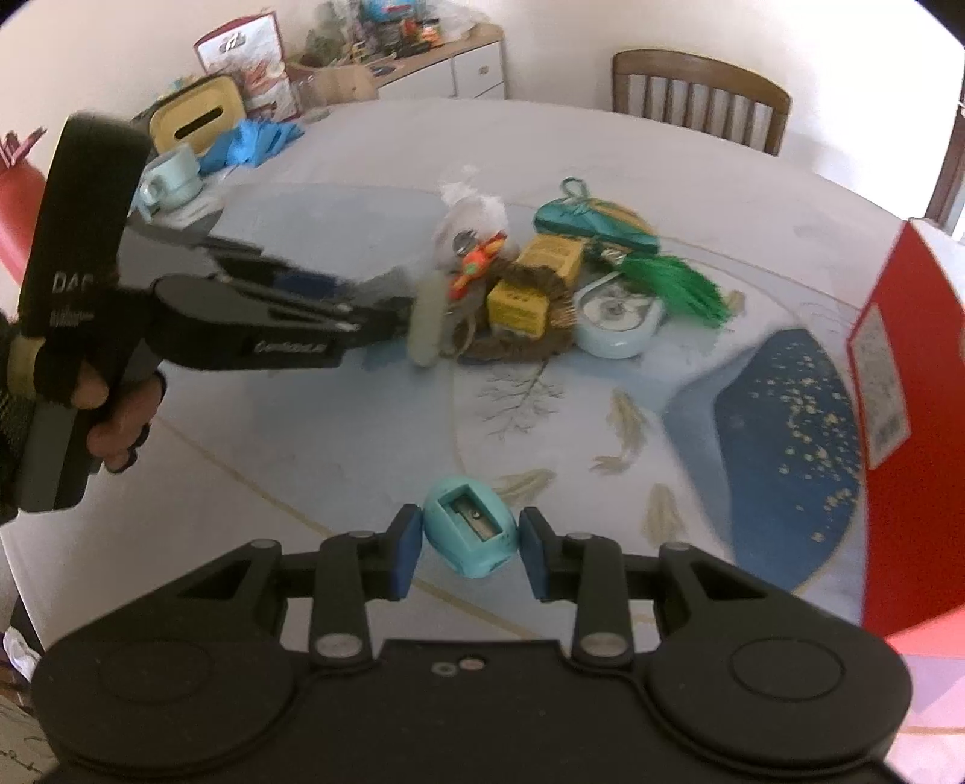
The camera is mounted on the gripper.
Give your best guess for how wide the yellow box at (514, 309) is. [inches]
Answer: 0.9 inches
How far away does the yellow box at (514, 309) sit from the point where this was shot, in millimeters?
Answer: 230 millimeters
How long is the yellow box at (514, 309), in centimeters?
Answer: 3.4 centimeters
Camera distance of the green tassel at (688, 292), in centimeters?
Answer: 25.0 centimeters
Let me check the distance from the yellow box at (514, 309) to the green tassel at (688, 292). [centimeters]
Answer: 11.6 centimeters
